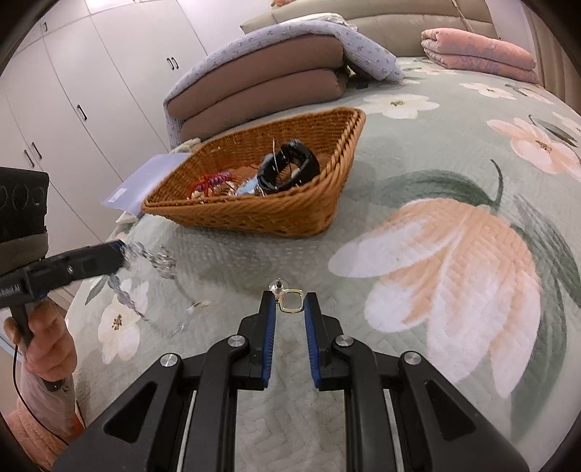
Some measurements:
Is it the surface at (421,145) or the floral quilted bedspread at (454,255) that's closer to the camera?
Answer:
the floral quilted bedspread at (454,255)
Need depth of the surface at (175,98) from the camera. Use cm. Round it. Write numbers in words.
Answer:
sixty centimetres
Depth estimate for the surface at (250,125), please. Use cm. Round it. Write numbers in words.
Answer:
fifty-nine centimetres
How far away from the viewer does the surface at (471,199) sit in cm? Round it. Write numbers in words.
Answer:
fifteen centimetres
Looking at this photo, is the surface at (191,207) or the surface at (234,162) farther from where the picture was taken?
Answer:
the surface at (234,162)
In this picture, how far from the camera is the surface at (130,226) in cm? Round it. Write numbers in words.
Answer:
forty-four centimetres
